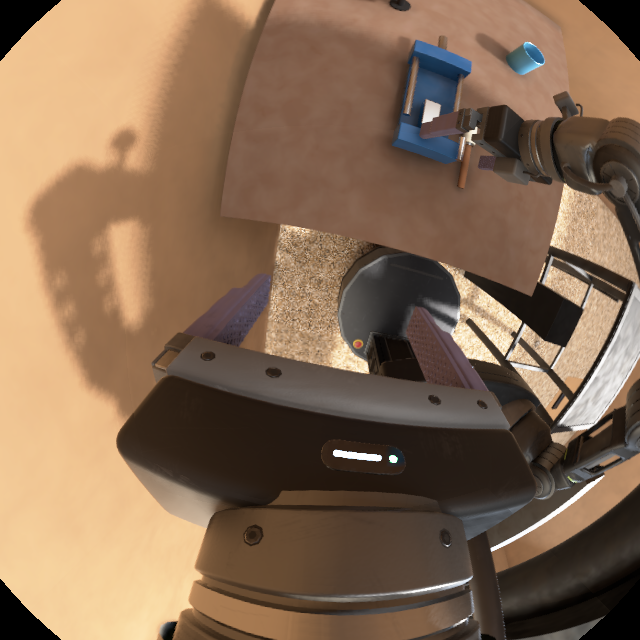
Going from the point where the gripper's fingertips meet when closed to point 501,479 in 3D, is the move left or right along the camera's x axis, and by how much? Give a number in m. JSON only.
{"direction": "right", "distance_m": 0.030}

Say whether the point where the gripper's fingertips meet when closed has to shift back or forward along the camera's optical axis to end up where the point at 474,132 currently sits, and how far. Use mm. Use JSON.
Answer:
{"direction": "forward", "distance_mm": 99}

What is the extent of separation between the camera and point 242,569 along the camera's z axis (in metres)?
0.022

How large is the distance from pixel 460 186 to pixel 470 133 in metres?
0.106

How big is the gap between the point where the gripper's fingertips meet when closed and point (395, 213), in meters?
0.296

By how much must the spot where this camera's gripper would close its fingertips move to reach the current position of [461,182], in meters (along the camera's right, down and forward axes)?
(0.233, -0.231, 0.156)

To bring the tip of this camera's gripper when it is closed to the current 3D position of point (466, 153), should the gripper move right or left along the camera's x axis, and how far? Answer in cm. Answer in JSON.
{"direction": "right", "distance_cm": 24.0}

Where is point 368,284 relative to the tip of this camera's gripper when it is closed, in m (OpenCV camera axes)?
(0.188, -0.138, 0.837)

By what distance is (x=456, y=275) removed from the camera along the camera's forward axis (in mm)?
1208

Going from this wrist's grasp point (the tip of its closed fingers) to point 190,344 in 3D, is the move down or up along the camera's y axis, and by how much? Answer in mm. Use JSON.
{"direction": "down", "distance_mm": 19}

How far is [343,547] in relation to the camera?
0.080 ft

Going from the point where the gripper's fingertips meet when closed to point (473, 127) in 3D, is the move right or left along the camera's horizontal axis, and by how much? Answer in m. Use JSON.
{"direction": "right", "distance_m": 0.146}

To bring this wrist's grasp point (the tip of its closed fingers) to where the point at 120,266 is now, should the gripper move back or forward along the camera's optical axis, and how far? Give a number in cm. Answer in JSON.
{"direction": "forward", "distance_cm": 6.4}

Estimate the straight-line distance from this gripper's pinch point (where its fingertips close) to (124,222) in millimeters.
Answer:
297

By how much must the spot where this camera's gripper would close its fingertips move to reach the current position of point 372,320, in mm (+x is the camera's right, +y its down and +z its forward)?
(219, 14, 910)

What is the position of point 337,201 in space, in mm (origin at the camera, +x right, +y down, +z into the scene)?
(30, -204, 393)

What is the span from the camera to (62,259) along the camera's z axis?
150 mm

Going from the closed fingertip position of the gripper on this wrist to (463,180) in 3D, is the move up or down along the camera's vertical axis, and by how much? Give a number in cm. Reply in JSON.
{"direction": "up", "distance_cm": 23.4}
